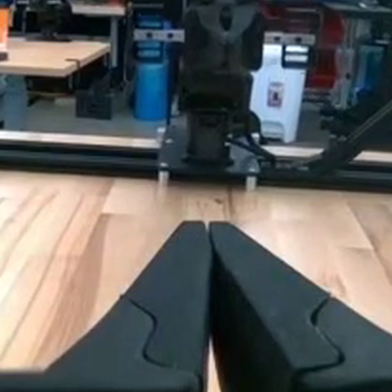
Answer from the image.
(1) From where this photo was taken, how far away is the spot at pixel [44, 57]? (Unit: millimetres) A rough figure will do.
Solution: It's 2016 mm away.
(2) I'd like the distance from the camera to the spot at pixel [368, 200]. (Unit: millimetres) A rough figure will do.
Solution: It's roughly 733 mm from the lens.
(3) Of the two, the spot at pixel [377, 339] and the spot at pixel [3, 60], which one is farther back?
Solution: the spot at pixel [3, 60]
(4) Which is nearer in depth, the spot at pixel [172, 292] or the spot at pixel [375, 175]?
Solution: The spot at pixel [172, 292], it seems.
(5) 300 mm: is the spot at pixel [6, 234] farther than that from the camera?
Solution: Yes
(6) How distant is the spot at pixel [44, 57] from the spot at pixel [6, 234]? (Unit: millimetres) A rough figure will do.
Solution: 1555 mm
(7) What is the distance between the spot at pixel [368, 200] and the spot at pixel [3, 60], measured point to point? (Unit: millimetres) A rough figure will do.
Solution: Close to 1560 mm.
